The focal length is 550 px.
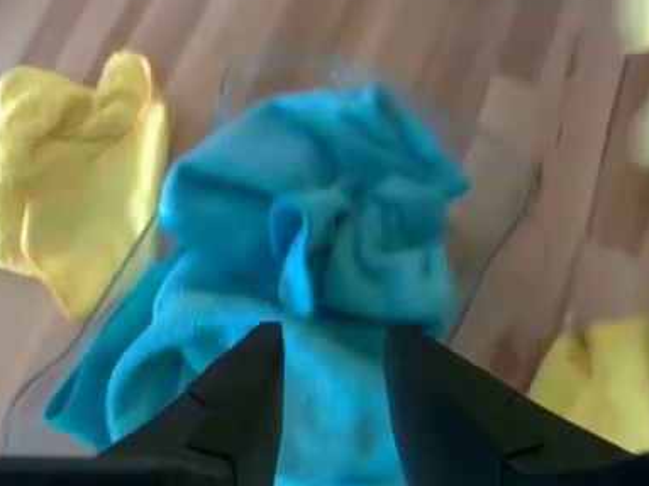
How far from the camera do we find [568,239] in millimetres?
384

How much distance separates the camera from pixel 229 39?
41.6cm

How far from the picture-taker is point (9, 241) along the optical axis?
0.340 m

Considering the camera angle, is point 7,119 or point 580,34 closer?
point 7,119

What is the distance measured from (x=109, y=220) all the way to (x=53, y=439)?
14.4 centimetres

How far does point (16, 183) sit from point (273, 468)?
0.321m

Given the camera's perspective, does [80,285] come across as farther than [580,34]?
No

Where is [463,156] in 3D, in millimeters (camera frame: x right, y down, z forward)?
(98, -61, 398)

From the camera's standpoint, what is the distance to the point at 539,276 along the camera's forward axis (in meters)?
0.376

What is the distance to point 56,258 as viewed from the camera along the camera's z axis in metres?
0.347

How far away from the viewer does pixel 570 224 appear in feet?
1.272

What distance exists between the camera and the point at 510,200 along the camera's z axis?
391mm

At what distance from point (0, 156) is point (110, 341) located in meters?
0.157

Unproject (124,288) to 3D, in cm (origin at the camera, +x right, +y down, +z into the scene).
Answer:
(-13.1, 3.0, 35.0)

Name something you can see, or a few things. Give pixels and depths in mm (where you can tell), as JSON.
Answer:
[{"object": "teal towels", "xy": [338, 234], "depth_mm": 286}, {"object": "clear basket", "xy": [490, 200]}]

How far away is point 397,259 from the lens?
280 mm

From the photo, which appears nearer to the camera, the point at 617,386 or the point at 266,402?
the point at 266,402

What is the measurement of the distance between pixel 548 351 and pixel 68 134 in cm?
35.0
